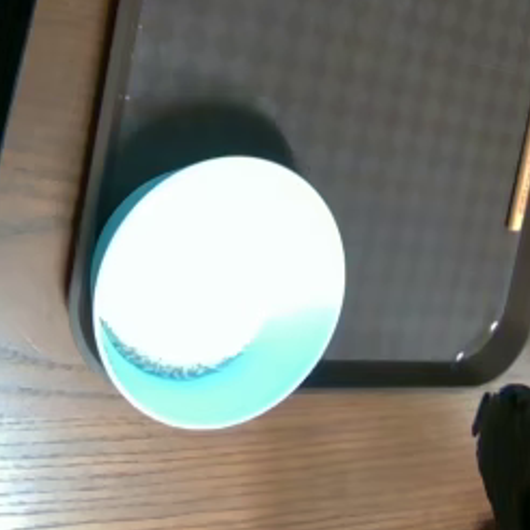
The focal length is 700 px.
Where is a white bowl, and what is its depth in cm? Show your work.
Position in the image: (218, 263)
Endpoints: (218, 160), (218, 427)
Apparent size = 427 - 160 = 267 px
Physical size ≈ 12.2 cm
Distance = focal length · physical size / apparent size = 700 · 12.2 / 267 = 32.0 cm
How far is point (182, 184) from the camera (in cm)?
30.9
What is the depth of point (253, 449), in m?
0.37
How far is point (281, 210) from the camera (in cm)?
32.4
